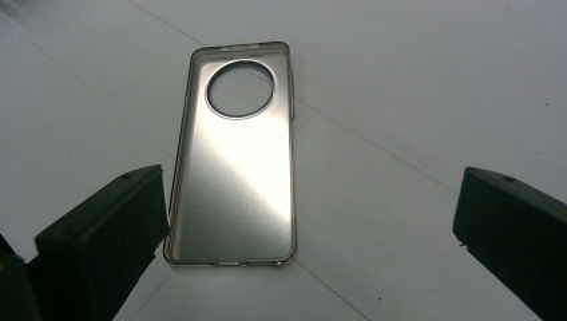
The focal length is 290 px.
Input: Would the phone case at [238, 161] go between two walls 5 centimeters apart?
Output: no
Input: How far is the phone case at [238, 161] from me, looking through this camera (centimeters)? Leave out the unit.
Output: 20.3
